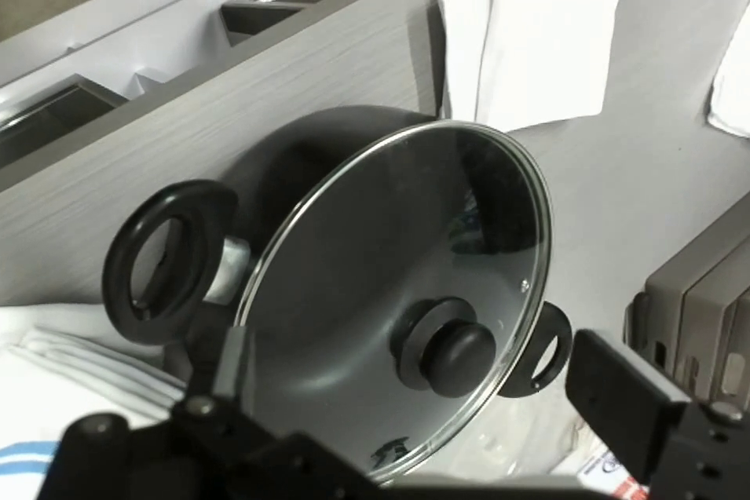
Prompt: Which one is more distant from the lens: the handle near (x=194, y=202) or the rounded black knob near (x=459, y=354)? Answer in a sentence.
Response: The farther one is the rounded black knob.

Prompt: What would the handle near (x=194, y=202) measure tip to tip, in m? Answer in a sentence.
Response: I'd guess 0.080 metres.

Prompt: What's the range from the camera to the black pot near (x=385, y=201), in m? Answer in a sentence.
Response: I'd say 0.310 metres.

